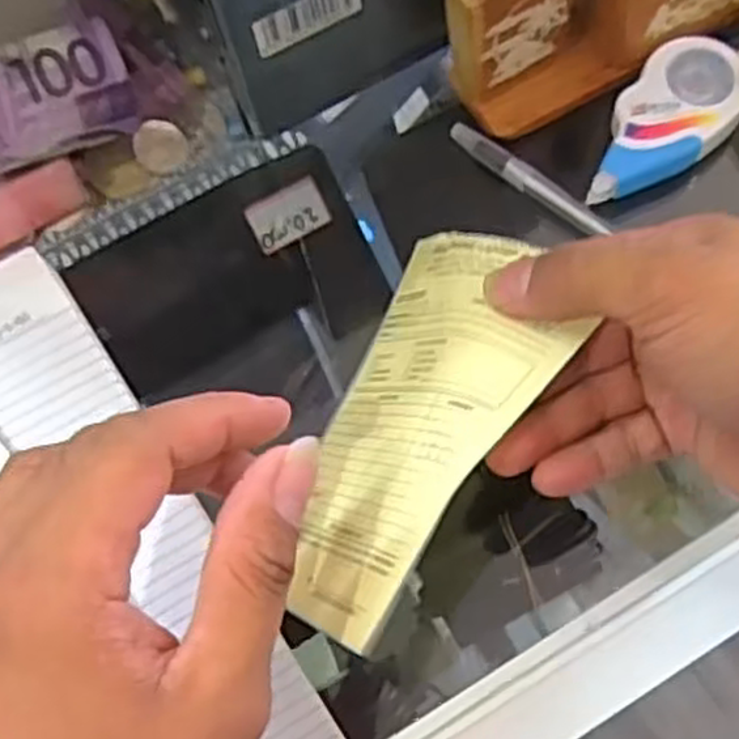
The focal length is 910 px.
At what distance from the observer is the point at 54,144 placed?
0.368 meters

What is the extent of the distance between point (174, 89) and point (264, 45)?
0.054m

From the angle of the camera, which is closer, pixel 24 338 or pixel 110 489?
pixel 110 489

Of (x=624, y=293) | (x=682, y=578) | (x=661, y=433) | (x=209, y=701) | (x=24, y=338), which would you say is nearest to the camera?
(x=209, y=701)

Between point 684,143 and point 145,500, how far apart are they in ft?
0.914

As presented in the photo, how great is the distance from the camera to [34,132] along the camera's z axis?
36.0cm

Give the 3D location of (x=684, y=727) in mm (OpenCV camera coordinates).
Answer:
(468, 532, 1248)

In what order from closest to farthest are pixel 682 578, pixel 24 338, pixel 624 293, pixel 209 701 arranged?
pixel 209 701, pixel 624 293, pixel 682 578, pixel 24 338

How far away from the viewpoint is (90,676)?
20.0cm

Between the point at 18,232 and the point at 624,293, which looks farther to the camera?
the point at 18,232

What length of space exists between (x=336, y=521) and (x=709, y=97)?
0.249m

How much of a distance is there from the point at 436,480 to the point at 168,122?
8.83 inches

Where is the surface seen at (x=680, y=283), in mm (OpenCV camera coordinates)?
(87, -23, 249)

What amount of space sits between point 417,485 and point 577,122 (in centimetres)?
25.4

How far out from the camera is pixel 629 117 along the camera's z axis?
0.394 meters

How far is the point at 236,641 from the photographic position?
0.216m

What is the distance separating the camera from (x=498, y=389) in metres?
0.283

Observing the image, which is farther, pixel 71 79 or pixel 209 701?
pixel 71 79

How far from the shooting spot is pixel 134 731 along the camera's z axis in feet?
0.659

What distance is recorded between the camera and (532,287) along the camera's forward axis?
0.948ft

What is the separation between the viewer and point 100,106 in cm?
36.7

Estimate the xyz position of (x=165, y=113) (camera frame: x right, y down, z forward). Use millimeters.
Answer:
(-81, -103, 417)
